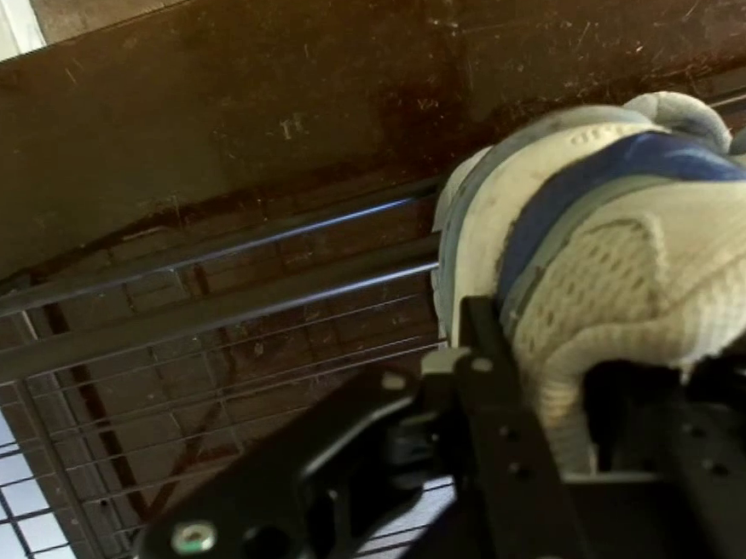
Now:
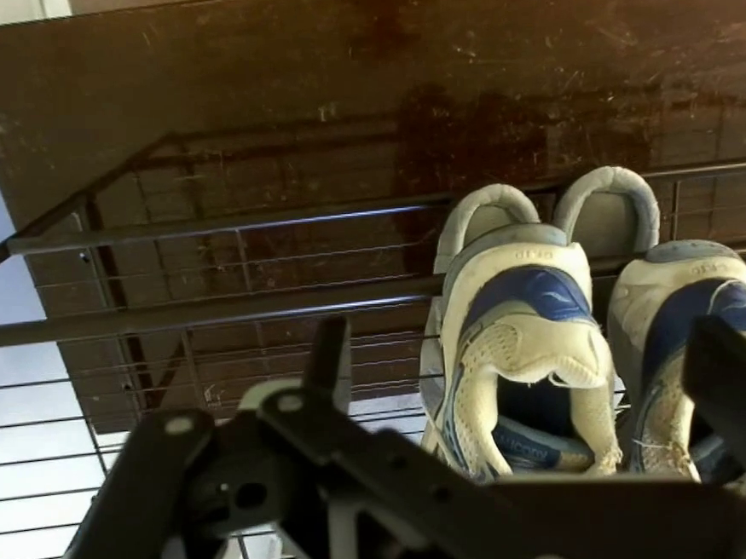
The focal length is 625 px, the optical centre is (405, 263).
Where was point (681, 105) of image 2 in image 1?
[734, 41]
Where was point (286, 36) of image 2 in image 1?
[229, 44]
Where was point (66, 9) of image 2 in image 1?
hidden
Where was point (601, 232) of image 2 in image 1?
hidden
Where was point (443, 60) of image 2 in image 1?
[420, 38]
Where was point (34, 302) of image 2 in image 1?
hidden
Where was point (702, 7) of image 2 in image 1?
out of view
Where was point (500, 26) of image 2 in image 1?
out of view
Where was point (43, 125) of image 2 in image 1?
out of view
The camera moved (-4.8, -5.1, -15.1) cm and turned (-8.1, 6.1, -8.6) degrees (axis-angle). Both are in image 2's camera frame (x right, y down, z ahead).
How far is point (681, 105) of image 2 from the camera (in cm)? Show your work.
Match in image 1: (734, 41)
Lens distortion: small
Corrected for the turn = (734, 41) rotated by (8.1, -6.1, 8.6) degrees = (704, -1)
Parallax in y = -1 − 105 = -106 px
Pixels from centre = -1 − 263 = -264 px
Depth = (focal length × move down − pixels from centre × move ahead) / parallax = (625 × (-5.1) − (-264) × (-15.1)) / (-106) = (-3187.5 − 3986.4) / (-106) = -7173.9 / (-106) = 67.7 cm
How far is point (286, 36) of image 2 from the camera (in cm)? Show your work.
Match in image 1: (229, 44)
Lens distortion: small
Corrected for the turn = (229, 44) rotated by (8.1, -6.1, 8.6) degrees = (186, -103)
Parallax in y = -103 − 36 = -139 px
Pixels from centre = -103 − 263 = -366 px
Depth = (focal length × move down − pixels from centre × move ahead) / parallax = (625 × (-5.1) − (-366) × (-15.1)) / (-139) = (-3187.5 − 5526.6) / (-139) = -8714.1 / (-139) = 62.7 cm
